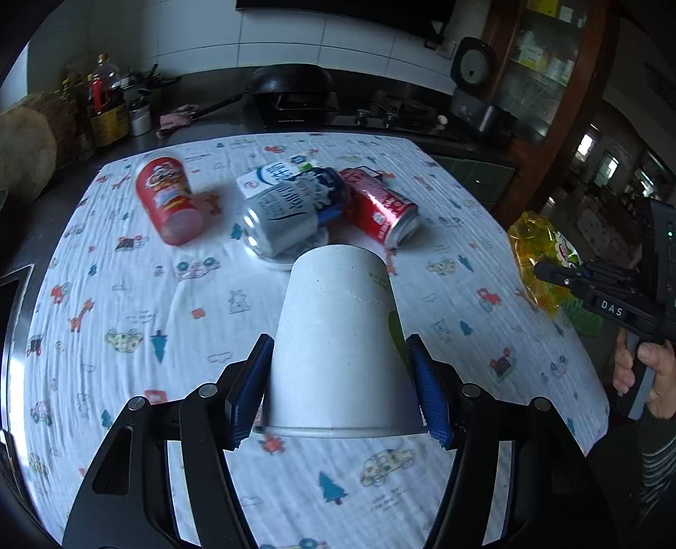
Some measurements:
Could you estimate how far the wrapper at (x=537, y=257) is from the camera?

Approximately 197 mm.

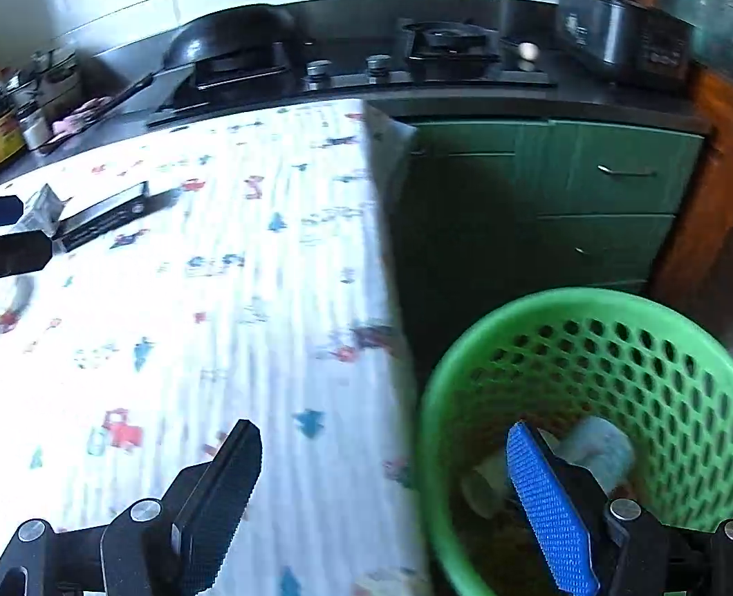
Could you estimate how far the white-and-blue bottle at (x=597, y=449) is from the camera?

Approximately 298 mm.

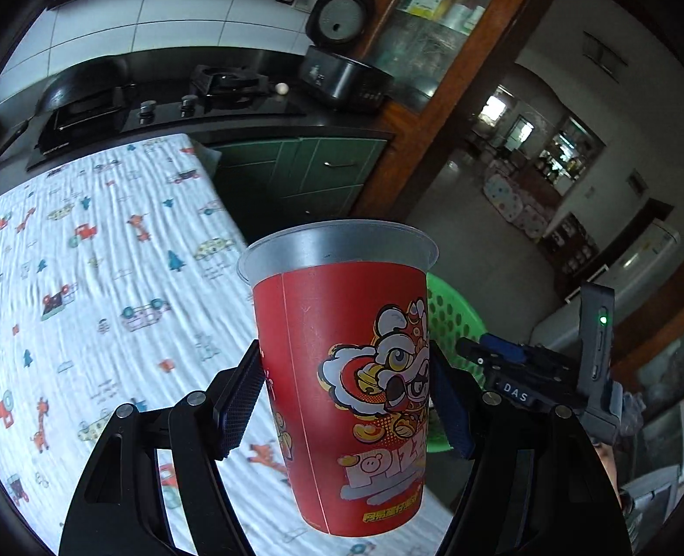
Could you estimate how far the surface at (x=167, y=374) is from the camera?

Approximately 180 mm.

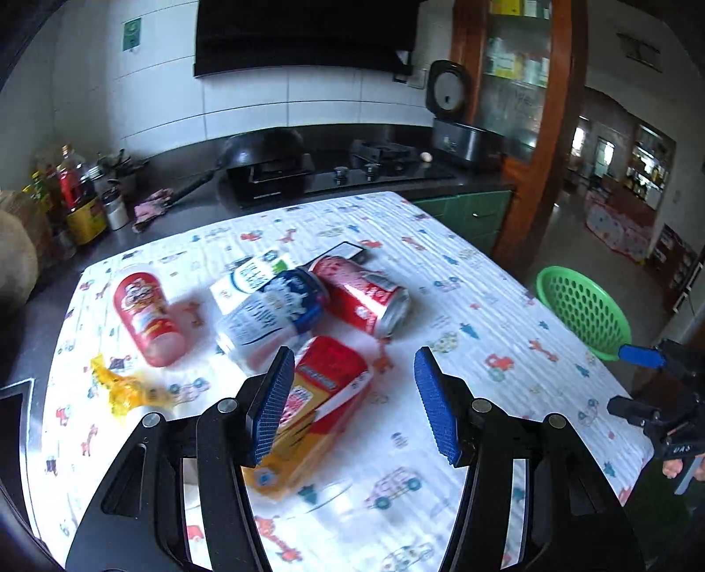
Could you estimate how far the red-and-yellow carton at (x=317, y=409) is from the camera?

Approximately 180 mm.

